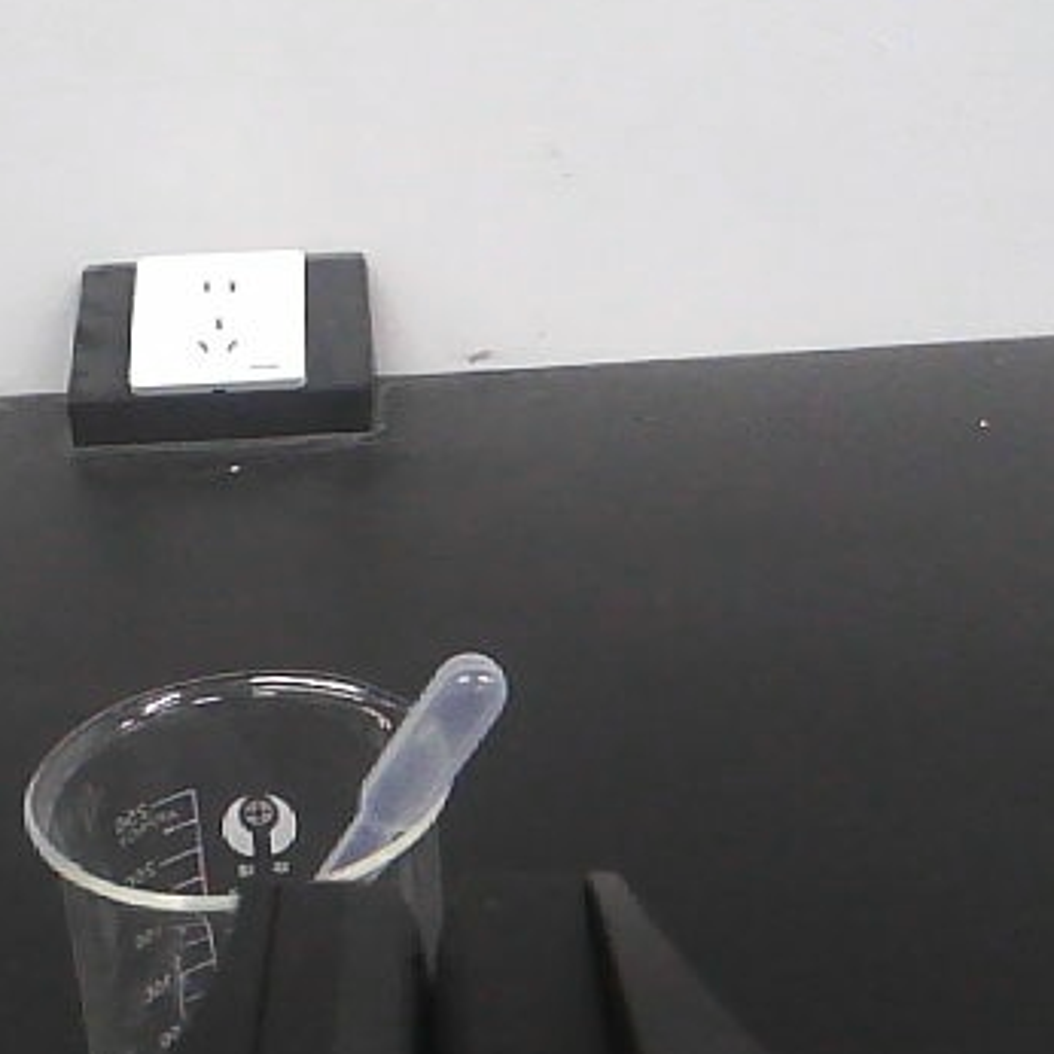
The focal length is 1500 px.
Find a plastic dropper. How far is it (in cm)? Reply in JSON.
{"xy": [415, 763], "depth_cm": 25.3}
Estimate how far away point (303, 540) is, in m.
0.607
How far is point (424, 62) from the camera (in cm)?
73.6
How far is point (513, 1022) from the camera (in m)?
0.094
